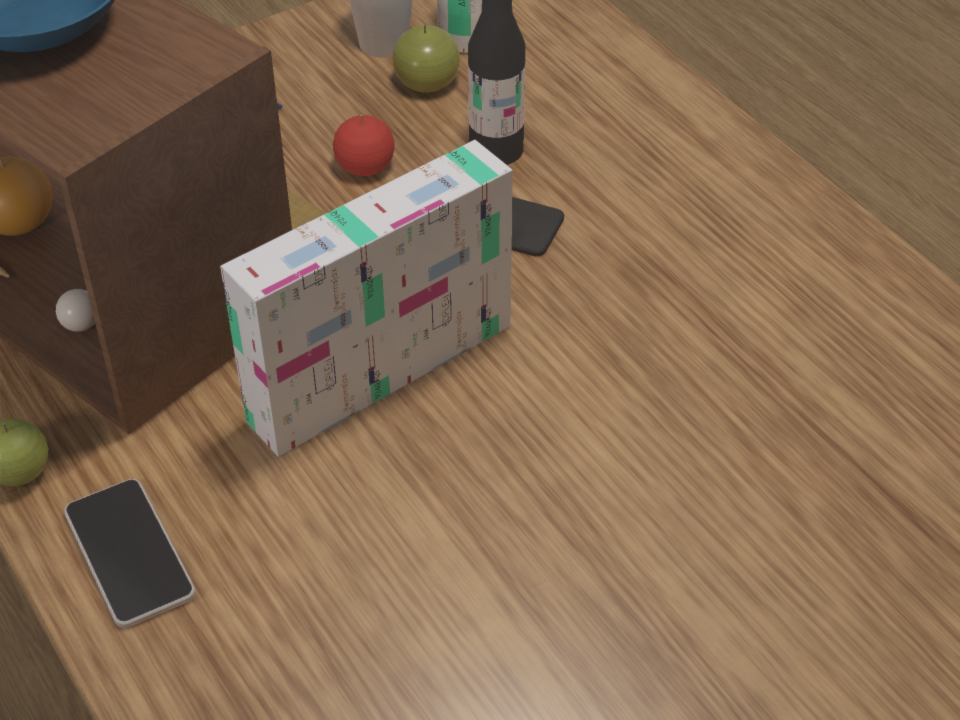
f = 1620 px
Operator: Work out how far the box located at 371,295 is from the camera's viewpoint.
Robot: Depth: 143 centimetres.
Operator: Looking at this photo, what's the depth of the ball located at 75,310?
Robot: 155 centimetres or so.
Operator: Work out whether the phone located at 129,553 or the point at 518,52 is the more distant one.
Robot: The point at 518,52 is farther.
